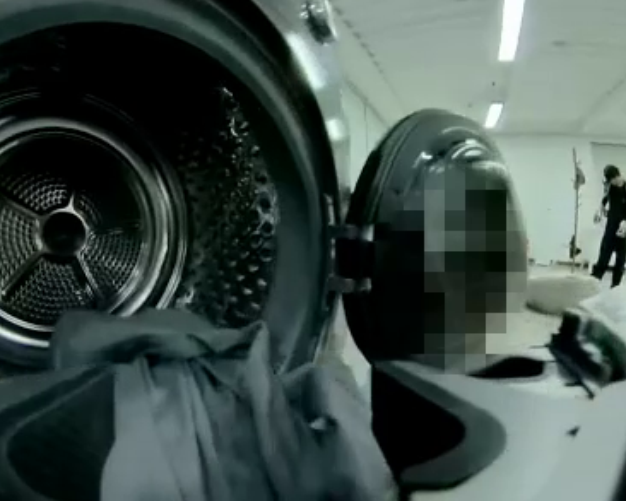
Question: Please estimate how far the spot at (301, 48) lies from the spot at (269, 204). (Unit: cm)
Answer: 28.2cm

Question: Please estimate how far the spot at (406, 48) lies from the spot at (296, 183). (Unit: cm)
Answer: 356.5cm

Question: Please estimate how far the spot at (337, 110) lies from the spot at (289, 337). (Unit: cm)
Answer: 30.0cm

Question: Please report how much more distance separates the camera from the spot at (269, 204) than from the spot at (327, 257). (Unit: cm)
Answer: 13.2cm

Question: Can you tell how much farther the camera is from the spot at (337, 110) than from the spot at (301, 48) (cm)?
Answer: 9.9cm

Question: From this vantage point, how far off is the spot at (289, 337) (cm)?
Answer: 32.0cm

